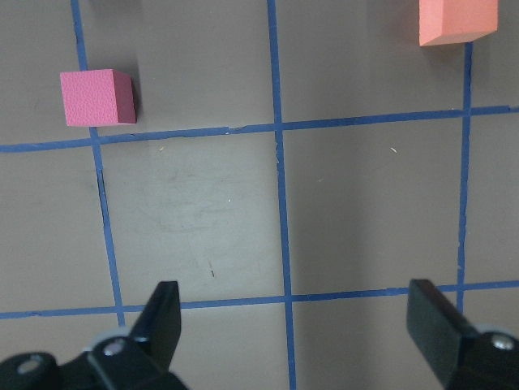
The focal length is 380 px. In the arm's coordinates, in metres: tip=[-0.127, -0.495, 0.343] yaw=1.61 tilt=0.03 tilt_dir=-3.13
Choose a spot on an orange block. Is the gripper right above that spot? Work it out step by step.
Orange block: pixel (448, 20)
Going straight down, the gripper lands at: (280, 178)
Gap right in the picture ≈ 0.177 m
Gap up in the picture ≈ 0.172 m
Picture right, in the arm's axes = (cos(yaw), sin(yaw)) = (cos(1.61), sin(1.61)) = (-0.039, 0.999)
Picture up, in the arm's axes = (-sin(yaw), cos(yaw)) = (-0.999, -0.039)
Move = gap right × picture right + gap up × picture up = 0.177 × (-0.039, 0.999) + 0.172 × (-0.999, -0.039) = (-0.179, 0.170) m
New position = tip + move = (-0.127, -0.495) + (-0.179, 0.170) = (-0.306, -0.325) m
Distance to move = √((-0.179)² + 0.170²) = 0.247 m
Lined up (within 0.02 m)? 0.247 ≥ 0.02, so no
